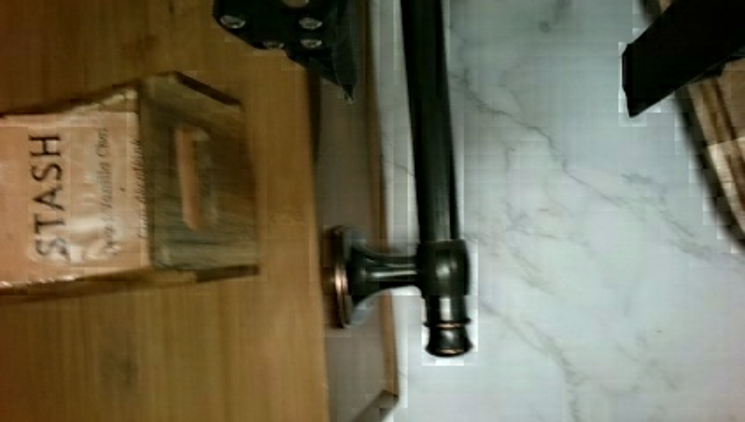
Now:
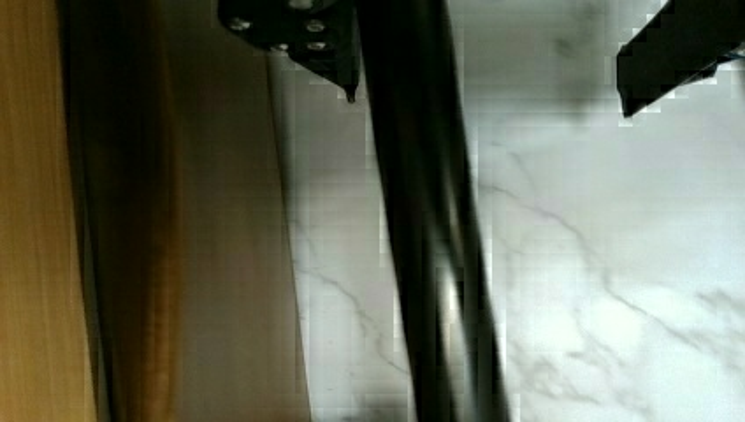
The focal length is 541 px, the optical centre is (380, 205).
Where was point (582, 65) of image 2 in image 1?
[555, 37]
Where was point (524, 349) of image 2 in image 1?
[513, 206]
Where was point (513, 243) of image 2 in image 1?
[509, 144]
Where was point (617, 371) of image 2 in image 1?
[568, 220]
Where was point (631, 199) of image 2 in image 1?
[582, 117]
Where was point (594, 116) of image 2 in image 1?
[561, 67]
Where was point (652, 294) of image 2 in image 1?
[592, 174]
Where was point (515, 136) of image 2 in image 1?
[513, 80]
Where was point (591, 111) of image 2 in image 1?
[559, 64]
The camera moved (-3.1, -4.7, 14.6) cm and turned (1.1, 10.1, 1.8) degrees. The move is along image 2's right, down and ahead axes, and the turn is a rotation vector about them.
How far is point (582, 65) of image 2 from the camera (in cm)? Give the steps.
In image 1: (555, 37)
Lens distortion: small
Without the rotation = (555, 37) rotated by (-1.1, -10.1, -1.8) degrees = (449, 51)
Shift in x = 449 - 582 = -133 px
Pixels from centre = 449 - 380 = 69 px
Depth = (focal length · move right - pixels from centre · move ahead) / shift = (541 · (-3.1) - 69 · 14.6) / (-133) = (-1677.1 - 1007.4) / (-133) = -2684.5 / (-133) = 20.2 cm
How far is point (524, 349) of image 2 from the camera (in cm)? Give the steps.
In image 1: (513, 206)
Lens distortion: small
Without the rotation = (513, 206) rotated by (-1.1, -10.1, -1.8) degrees = (415, 214)
Shift in y = 214 - 349 = -135 px
Pixels from centre = 214 - 205 = 9 px
Depth = (focal length · move down - pixels from centre · move ahead) / shift = (541 · (-4.7) - 9 · 14.6) / (-135) = (-2542.7 - 131.4) / (-135) = -2674.1 / (-135) = 19.8 cm
